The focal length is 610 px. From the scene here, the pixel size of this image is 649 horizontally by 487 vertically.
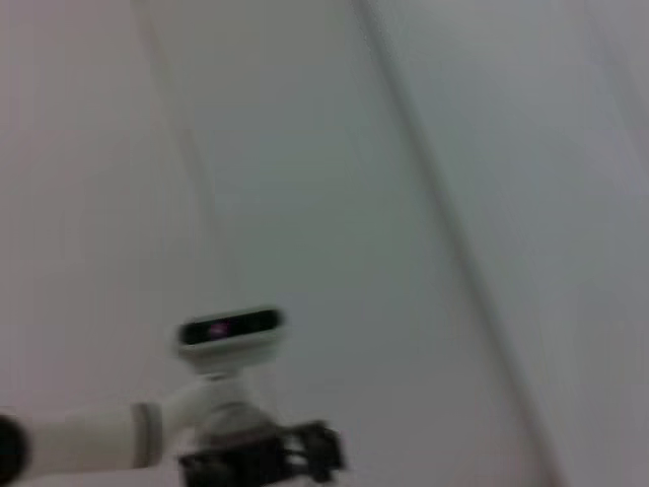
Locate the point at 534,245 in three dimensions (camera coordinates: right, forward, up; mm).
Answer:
(273, 827, 0)

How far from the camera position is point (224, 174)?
91.0 cm

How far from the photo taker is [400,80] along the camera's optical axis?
1.01 metres

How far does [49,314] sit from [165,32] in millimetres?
446

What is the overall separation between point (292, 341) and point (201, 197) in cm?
24.8

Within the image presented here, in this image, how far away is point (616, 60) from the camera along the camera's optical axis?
63.6cm

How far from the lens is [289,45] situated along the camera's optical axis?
979mm

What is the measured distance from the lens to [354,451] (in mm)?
878

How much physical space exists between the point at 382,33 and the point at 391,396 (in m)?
0.58

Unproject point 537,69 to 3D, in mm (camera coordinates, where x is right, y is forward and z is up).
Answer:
(249, 746, 211)

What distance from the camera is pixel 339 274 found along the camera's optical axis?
3.013 ft

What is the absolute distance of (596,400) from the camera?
79.5 centimetres

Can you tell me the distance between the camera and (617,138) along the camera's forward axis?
0.66 m

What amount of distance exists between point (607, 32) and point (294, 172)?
46.4cm

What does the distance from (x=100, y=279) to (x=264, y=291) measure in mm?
223

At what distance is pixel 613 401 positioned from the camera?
30.16 inches

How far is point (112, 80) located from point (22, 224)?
242 mm

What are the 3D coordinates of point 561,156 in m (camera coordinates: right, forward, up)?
(0.276, 0.743, 0.106)
